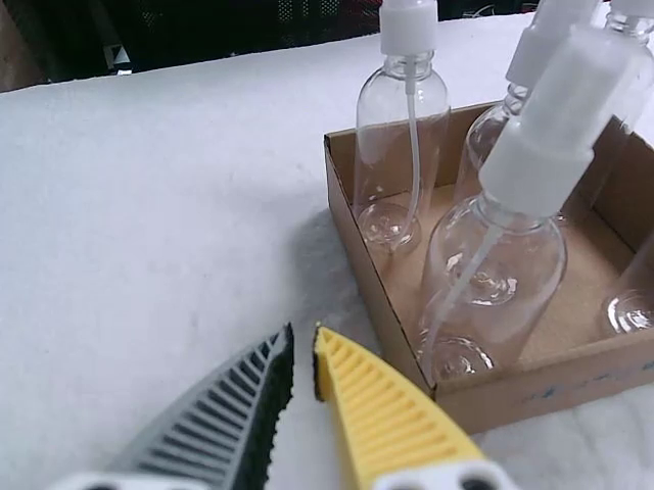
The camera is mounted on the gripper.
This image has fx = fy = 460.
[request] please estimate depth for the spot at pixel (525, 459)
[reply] The spot at pixel (525, 459) lies at roughly 202 mm from the camera.
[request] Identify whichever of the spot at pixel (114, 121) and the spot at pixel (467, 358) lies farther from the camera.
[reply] As for the spot at pixel (114, 121) and the spot at pixel (467, 358), the farther away is the spot at pixel (114, 121).
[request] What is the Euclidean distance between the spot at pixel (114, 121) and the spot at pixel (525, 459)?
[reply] The spot at pixel (114, 121) and the spot at pixel (525, 459) sit about 373 mm from each other.
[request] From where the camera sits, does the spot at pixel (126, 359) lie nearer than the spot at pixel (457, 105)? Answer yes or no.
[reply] yes
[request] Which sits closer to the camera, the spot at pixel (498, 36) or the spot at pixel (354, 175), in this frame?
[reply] Between the spot at pixel (354, 175) and the spot at pixel (498, 36), the nearer to the camera turns out to be the spot at pixel (354, 175).
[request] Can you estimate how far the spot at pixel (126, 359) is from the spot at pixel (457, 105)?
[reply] A straight line from the spot at pixel (457, 105) to the spot at pixel (126, 359) would be 304 mm long.
